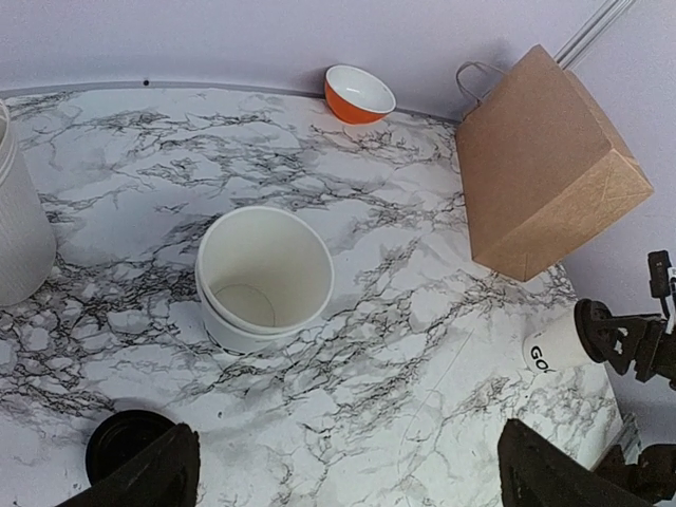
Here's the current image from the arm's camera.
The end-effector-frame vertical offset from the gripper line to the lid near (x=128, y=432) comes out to 12.8cm down.
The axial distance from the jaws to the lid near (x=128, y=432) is 8.3cm.
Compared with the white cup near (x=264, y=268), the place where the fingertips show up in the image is lower.
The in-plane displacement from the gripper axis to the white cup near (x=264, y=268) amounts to 6.7cm to the left and 3.9cm down.
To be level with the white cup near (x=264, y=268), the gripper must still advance 19.6cm.
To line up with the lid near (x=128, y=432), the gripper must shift left.
